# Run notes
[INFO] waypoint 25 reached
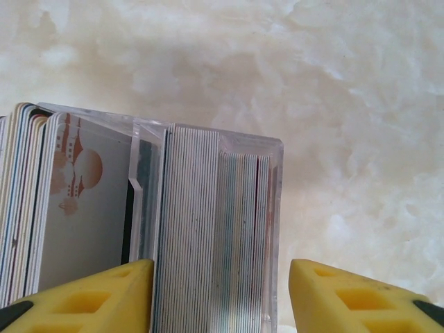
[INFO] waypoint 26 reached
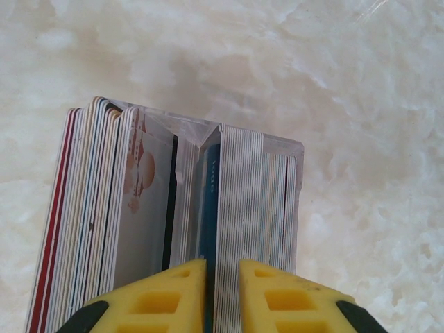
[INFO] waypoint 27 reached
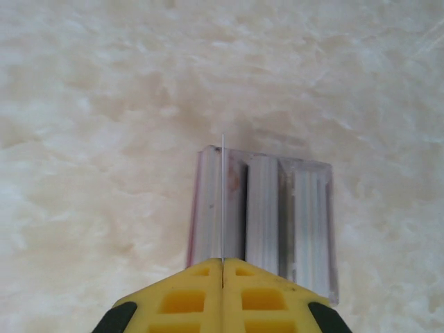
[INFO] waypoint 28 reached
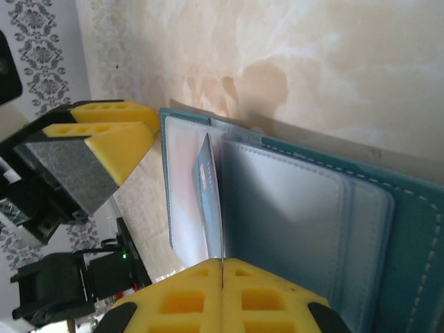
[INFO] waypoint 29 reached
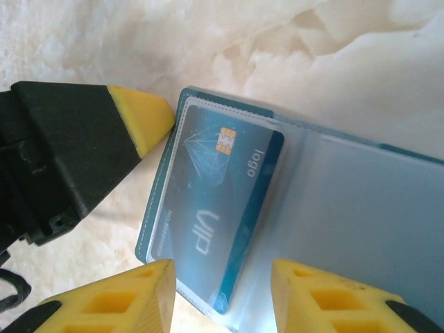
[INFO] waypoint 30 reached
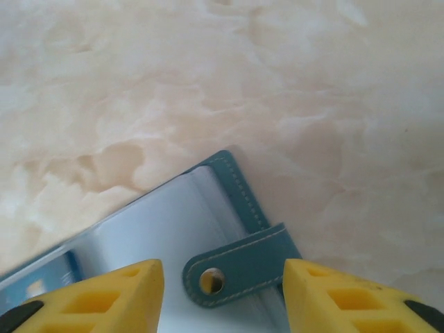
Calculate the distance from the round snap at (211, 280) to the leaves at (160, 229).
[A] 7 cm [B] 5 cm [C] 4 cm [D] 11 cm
C
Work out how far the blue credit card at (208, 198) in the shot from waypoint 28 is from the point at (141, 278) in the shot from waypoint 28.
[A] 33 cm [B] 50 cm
A
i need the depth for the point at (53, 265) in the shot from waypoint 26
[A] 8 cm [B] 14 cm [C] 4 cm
A
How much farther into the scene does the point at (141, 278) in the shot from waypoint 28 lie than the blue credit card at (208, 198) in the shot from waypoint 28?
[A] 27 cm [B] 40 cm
A
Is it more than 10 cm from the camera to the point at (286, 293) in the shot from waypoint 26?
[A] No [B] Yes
A
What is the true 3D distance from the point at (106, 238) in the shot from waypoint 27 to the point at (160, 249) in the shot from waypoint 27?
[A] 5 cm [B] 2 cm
A
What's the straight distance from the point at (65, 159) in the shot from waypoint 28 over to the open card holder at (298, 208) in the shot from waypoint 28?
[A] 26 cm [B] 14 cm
B
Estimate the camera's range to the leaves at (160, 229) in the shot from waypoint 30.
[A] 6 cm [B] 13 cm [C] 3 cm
B
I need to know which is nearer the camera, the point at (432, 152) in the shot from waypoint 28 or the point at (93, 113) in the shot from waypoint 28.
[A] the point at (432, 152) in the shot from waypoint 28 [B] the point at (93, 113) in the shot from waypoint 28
A
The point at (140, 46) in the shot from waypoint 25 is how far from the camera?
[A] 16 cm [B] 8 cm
A
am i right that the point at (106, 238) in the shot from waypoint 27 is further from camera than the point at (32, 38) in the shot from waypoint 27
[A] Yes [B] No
B
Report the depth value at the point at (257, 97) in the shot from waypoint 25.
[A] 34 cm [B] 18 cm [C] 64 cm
B
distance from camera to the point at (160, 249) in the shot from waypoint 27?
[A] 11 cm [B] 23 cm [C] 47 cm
B
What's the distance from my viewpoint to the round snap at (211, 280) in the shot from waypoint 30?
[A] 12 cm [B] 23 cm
A
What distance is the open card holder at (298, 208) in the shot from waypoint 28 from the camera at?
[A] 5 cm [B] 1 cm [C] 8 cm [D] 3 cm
C
